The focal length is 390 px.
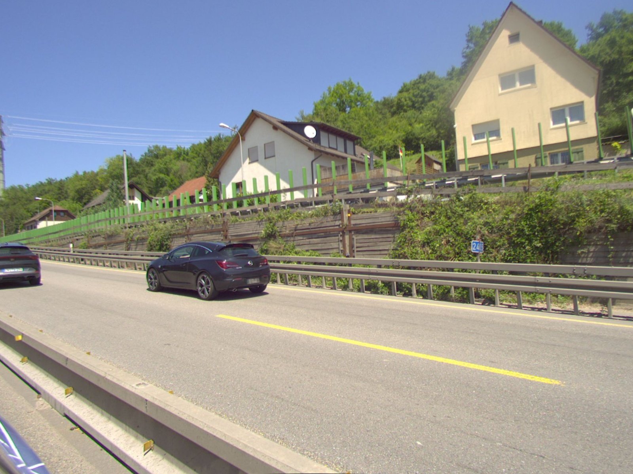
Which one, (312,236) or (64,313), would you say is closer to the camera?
(64,313)

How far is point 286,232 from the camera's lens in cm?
1439

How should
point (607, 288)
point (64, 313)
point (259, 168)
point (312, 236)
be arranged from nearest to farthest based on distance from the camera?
point (607, 288)
point (64, 313)
point (312, 236)
point (259, 168)

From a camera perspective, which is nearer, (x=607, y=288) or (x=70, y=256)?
(x=607, y=288)

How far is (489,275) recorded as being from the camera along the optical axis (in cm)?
845

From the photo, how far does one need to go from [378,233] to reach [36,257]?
10.5 metres

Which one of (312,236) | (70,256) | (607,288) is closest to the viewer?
(607,288)

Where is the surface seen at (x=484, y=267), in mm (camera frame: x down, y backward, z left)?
(645, -8689, -3714)

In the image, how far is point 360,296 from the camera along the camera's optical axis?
1012 cm

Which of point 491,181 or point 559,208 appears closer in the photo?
point 559,208

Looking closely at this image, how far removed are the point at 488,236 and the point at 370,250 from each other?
11.6 ft

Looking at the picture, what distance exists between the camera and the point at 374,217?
11946 millimetres

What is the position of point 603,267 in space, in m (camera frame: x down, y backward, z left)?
(0.54, -7.29, -5.32)

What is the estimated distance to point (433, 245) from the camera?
34.5 feet

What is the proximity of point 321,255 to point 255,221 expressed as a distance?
12.1ft

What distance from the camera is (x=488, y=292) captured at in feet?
30.1

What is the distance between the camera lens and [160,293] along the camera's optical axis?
11441 mm

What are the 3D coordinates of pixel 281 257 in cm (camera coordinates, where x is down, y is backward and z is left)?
(46, -893, 78)

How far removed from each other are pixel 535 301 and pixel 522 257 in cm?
109

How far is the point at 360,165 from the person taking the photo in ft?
118

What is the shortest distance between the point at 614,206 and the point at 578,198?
2.29ft

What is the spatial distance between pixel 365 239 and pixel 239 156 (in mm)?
26280

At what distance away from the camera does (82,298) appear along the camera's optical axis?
1053 centimetres
